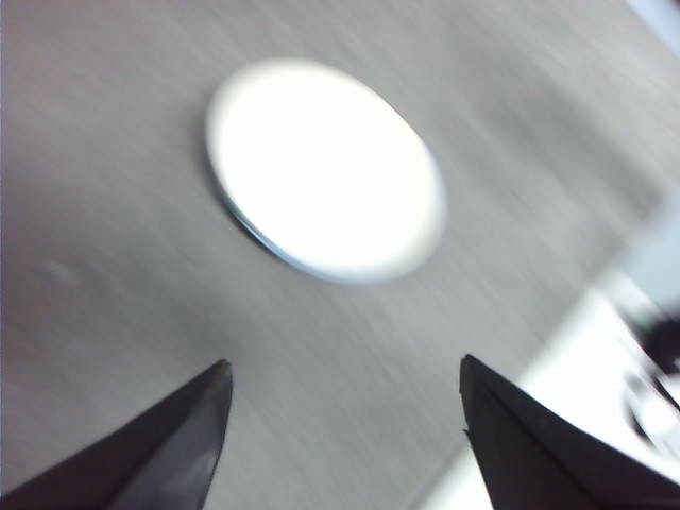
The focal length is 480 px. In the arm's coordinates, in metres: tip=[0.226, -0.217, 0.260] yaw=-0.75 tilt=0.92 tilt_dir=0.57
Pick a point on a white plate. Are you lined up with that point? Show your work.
White plate: at (324, 171)
Where the gripper would land if lowered vertically: (241, 472)
Gap right in the image ≈ 0.046 m
Gap up in the image ≈ 0.250 m
Image right, in the arm's axes = (cos(yaw), sin(yaw)) = (cos(-0.75), sin(-0.75)) = (0.732, -0.682)
Image up, in the arm's axes = (-sin(yaw), cos(yaw)) = (0.682, 0.732)
Move = gap right × image right + gap up × image up = 0.046 × (0.732, -0.682) + 0.250 × (0.682, 0.732) = (0.204, 0.152) m
New position = tip + move = (0.226, -0.217) + (0.204, 0.152) = (0.430, -0.065) m
Length of the move = √(0.204² + 0.152²) = 0.254 m
Lined up (within 0.02 m)? 0.254 ≥ 0.02, so no
